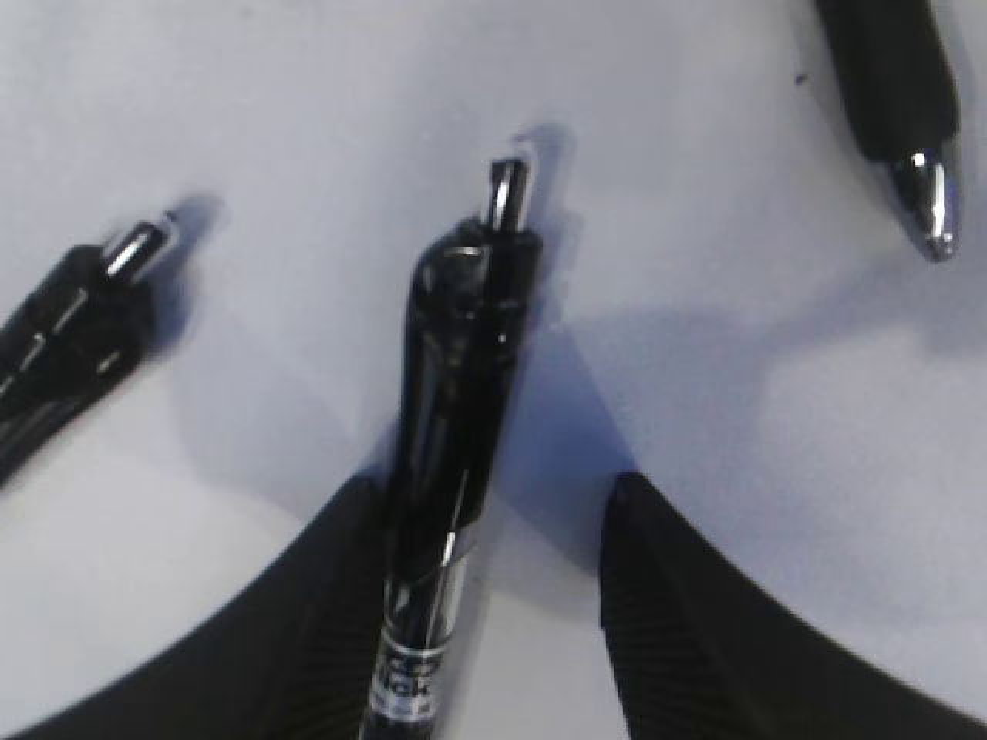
Relative to the jaws, the side-to-side position of the black pen @ x=80, y=332 is 0.052 m to the left.
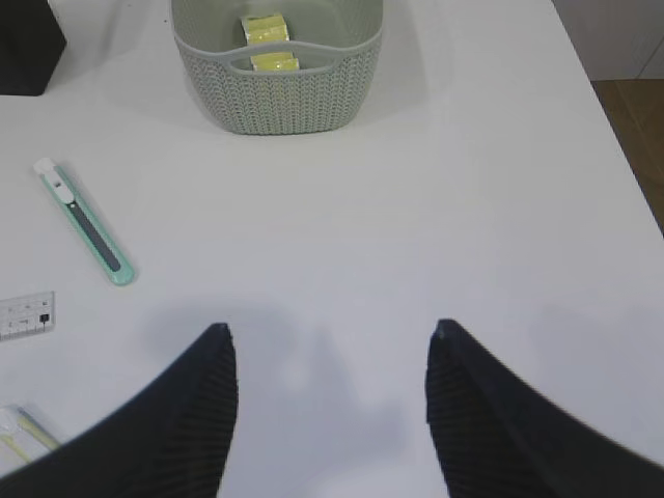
Relative to the jaws, the side-to-side position of the basket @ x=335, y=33 is 0.015 m to the right.
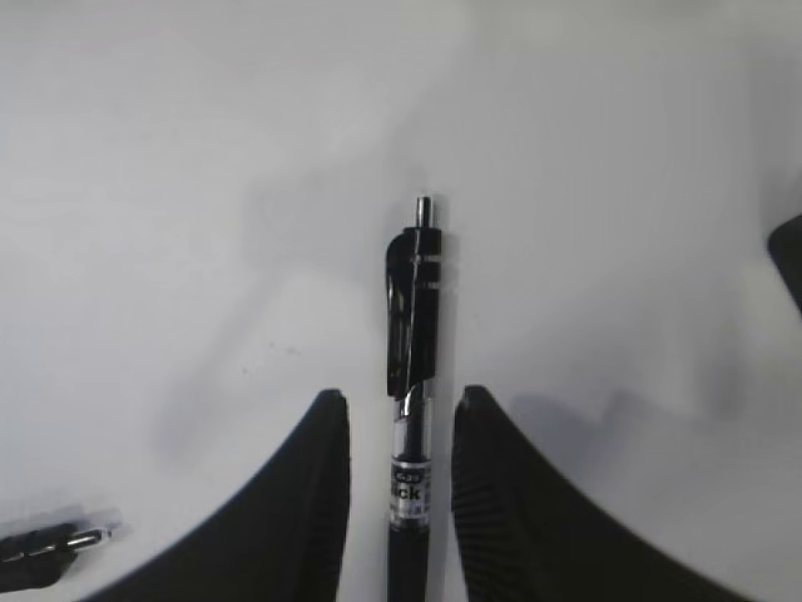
Relative to the jaws, the side-to-side position of the pen @ x=414, y=251 is 0.006 m to the right.
